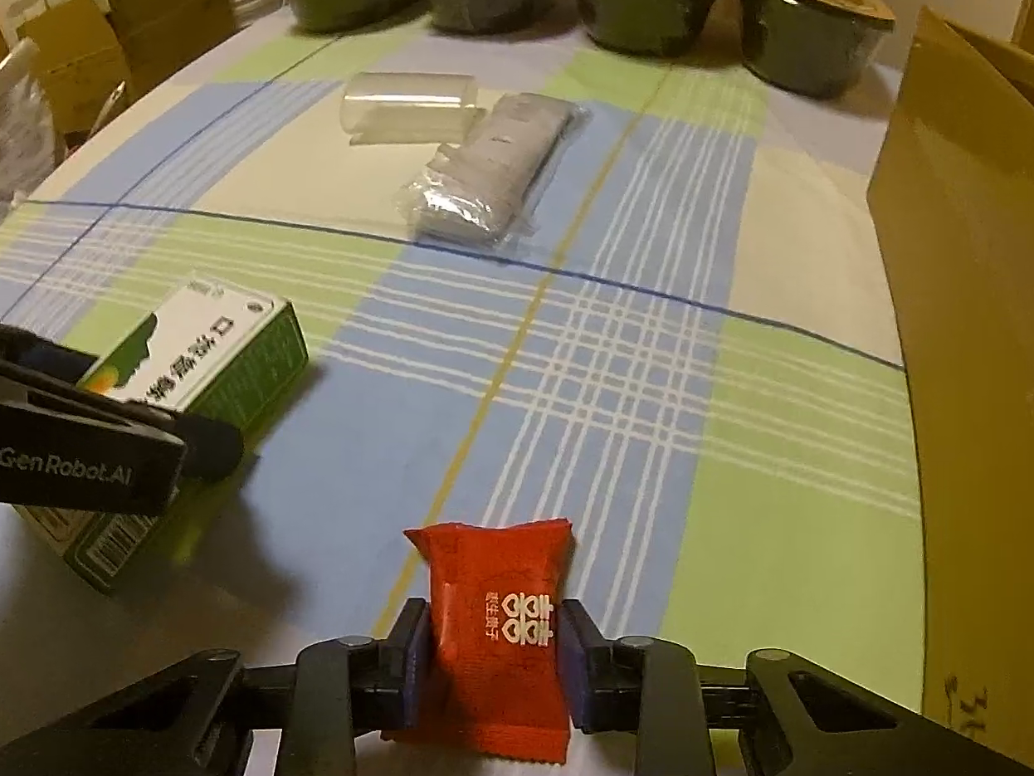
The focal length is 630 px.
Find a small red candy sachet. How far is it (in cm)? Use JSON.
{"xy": [493, 695], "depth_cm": 13.3}
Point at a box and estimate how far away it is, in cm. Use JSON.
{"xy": [221, 350], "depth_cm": 19.4}
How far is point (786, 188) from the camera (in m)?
0.291
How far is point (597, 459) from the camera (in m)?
0.203
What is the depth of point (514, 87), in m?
0.363
